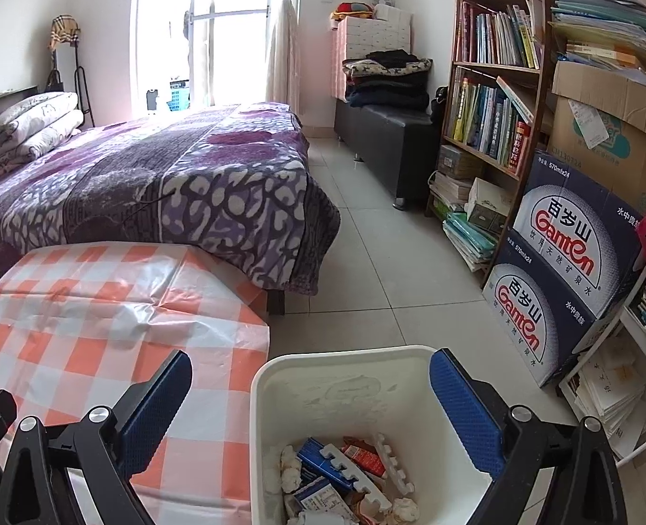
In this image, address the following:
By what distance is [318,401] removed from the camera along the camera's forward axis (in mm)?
347

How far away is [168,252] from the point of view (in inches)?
17.67

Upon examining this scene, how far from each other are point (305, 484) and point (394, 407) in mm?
179

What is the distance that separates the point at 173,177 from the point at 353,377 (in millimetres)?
468

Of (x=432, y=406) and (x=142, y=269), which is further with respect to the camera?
(x=142, y=269)

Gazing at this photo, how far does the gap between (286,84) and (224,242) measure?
2.031 m

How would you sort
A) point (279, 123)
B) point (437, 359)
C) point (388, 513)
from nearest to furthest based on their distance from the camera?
point (437, 359)
point (388, 513)
point (279, 123)

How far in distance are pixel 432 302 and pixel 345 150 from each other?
1557 mm

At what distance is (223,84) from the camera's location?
2077mm

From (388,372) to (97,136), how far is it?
1.762 m

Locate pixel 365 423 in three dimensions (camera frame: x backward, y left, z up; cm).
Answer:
(-40.6, -6.9, -25.0)

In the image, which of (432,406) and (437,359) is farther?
(432,406)

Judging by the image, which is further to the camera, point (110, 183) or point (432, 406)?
point (110, 183)

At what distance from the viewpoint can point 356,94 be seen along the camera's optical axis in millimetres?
1525

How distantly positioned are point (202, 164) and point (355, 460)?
0.612 meters

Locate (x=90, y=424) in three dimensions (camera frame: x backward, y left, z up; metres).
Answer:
(-0.051, 0.062, -0.043)

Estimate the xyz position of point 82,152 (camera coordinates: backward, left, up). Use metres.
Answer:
(-0.815, 0.948, 0.452)

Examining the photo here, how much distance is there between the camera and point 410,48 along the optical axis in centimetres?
155.5

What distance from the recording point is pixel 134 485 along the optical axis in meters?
0.160

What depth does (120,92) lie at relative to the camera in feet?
5.851

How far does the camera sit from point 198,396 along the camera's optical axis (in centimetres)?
24.9

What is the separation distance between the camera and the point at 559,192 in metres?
0.493

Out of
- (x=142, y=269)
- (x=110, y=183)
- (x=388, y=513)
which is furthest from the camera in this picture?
(x=110, y=183)
